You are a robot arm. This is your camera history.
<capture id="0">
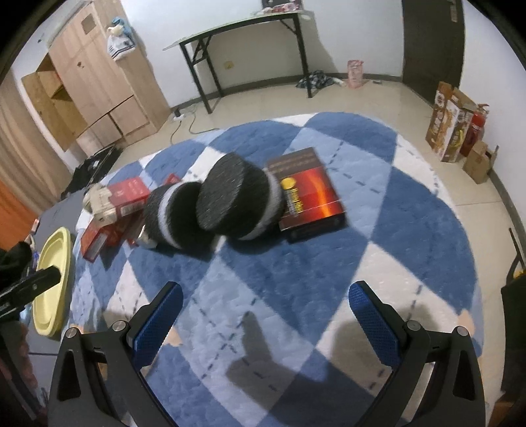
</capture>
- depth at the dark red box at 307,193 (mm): 198
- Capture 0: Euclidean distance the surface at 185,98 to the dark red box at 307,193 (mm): 2395
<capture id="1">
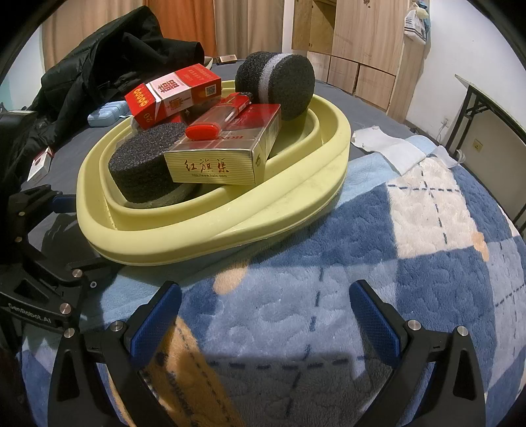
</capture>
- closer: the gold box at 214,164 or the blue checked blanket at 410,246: gold box
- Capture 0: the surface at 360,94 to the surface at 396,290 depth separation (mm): 1340
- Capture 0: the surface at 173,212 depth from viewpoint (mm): 186
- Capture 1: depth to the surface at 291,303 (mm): 115
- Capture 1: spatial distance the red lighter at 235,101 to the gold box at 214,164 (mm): 72
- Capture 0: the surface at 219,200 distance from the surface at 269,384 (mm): 173
